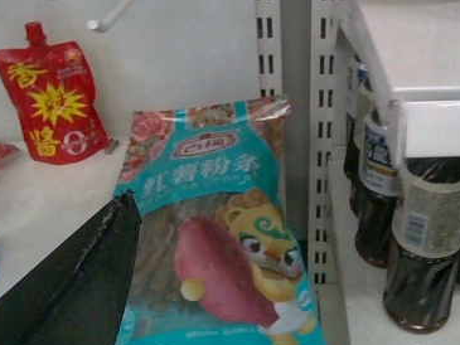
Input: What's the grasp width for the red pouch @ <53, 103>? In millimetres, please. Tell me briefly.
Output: In reality, the red pouch @ <53, 103> is 93 millimetres wide.
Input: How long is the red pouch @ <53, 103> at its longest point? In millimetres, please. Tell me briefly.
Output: The estimate for the length of the red pouch @ <53, 103> is 173 millimetres.
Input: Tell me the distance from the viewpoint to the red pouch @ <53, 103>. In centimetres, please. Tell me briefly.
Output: Measured from the camera, the red pouch @ <53, 103> is 58.5 centimetres away.
